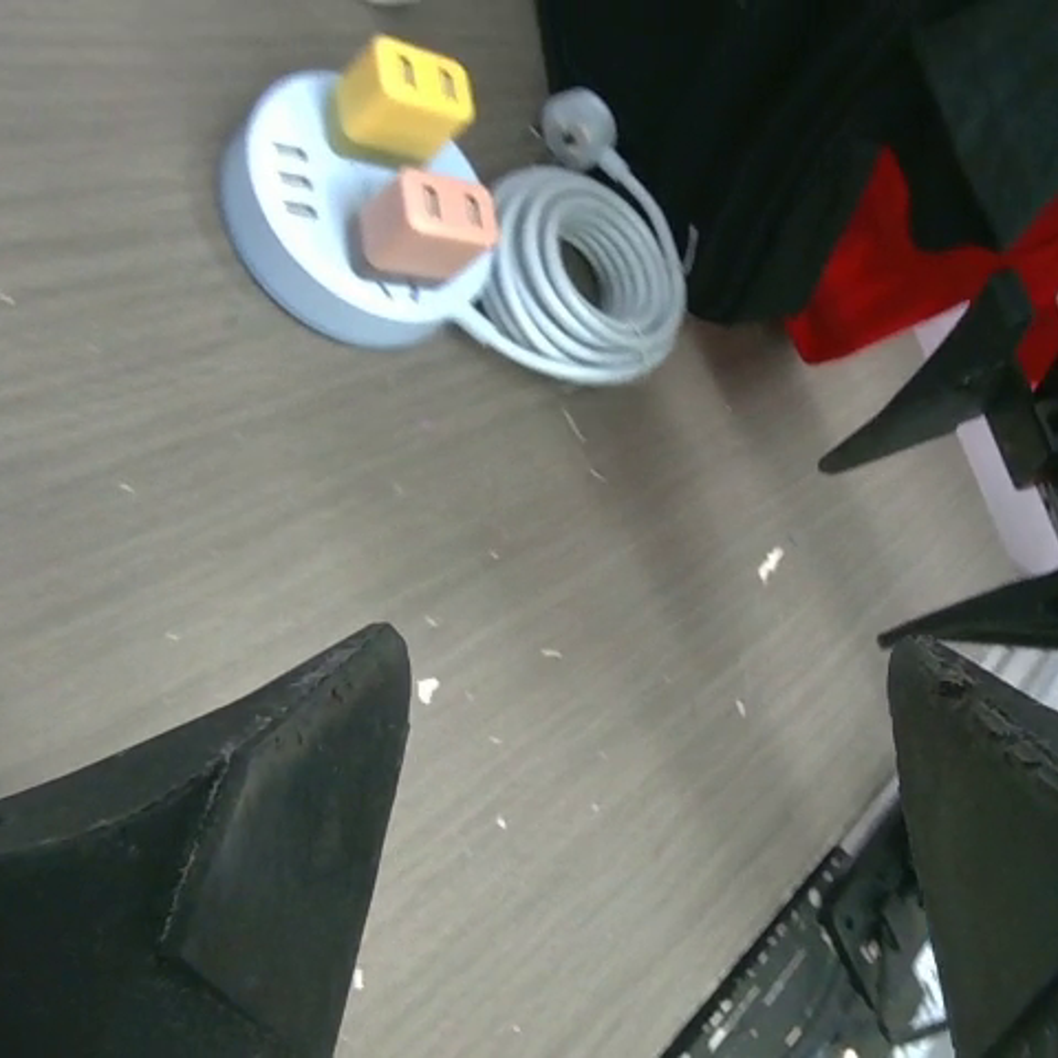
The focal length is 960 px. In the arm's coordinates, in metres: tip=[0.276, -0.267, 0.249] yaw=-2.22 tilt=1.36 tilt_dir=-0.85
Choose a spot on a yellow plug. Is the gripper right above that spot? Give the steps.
Yellow plug: pixel (404, 89)
Spot straight below the gripper: (171, 803)
Offset right in the picture ~ 0.006 m
Offset up in the picture ~ 0.247 m
Picture right, in the arm's axes = (cos(yaw), sin(yaw)) = (cos(-2.22), sin(-2.22)) = (-0.605, -0.797)
Picture up, in the arm's axes = (-sin(yaw), cos(yaw)) = (0.797, -0.605)
Move = offset right * picture right + offset up * picture up = 0.006 * (-0.605, -0.797) + 0.247 * (0.797, -0.605) = (0.193, -0.154) m
New position = tip + move = (0.276, -0.267) + (0.193, -0.154) = (0.469, -0.421) m
Distance to move = sqrt(0.193**2 + (-0.154)**2) = 0.247 m
Lined up (within 0.02 m)? 0.247 >= 0.02, so no
